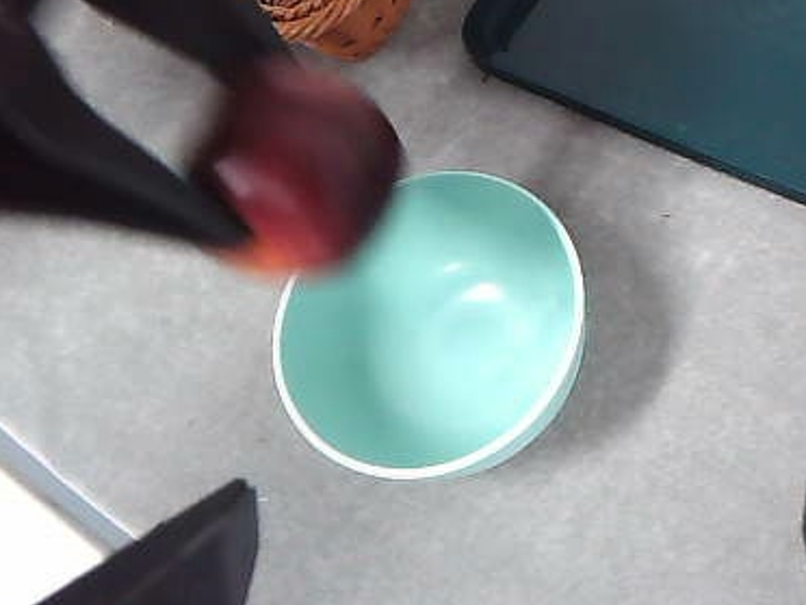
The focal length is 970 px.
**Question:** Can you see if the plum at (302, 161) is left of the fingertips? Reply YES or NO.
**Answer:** YES

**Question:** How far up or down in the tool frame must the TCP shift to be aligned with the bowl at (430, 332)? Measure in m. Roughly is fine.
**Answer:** Down 0.09 m

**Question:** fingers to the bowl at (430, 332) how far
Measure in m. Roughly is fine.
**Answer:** Approx. 0.28 m

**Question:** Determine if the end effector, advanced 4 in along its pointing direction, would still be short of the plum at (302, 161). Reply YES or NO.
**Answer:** YES

